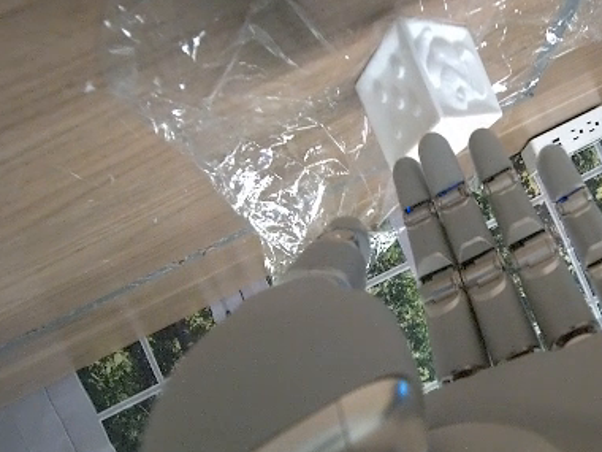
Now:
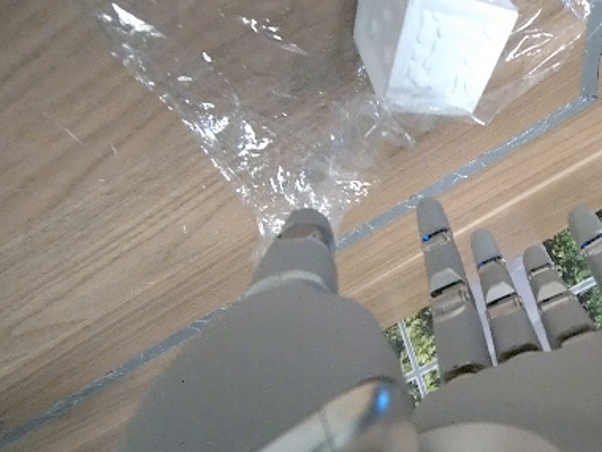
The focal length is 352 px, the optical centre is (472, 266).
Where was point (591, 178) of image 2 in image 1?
[517, 135]
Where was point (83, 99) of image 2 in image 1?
[99, 152]
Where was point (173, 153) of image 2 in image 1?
[166, 174]
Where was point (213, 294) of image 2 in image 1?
[162, 257]
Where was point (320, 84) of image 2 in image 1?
[316, 116]
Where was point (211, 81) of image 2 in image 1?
[222, 126]
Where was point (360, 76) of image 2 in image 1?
[350, 107]
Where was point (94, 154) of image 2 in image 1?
[92, 185]
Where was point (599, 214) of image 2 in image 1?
[513, 157]
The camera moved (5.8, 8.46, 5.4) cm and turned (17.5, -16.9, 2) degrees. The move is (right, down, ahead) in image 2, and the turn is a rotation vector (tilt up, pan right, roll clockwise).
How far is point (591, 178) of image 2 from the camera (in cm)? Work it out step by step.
Same point in image 1: (517, 135)
Lens distortion: small, but non-square pixels can throw off triangulation
Depth by eye ≈ 45.8 cm
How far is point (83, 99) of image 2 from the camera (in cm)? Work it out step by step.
Same point in image 1: (99, 152)
Lens distortion: small, but non-square pixels can throw off triangulation
Depth by eye ≈ 16.0 cm
